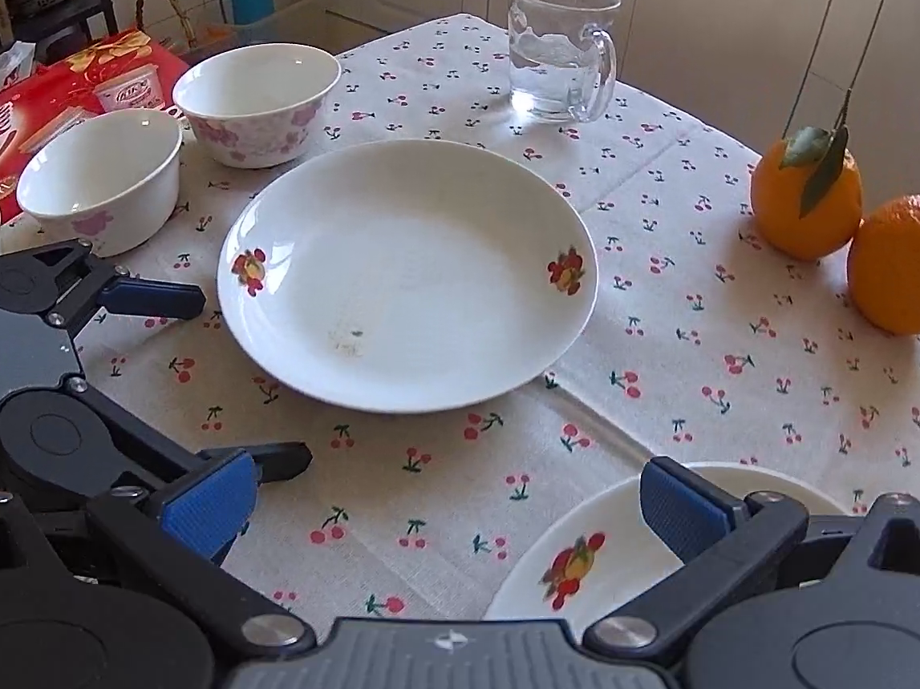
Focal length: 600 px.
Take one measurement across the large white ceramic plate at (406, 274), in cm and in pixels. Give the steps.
Physical span ~ 17.9 cm
Edges: (218, 276), (597, 276)
Apparent span = 597 - 218 = 379 px
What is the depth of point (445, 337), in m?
0.29
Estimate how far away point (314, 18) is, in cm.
161.4
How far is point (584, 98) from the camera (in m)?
0.40
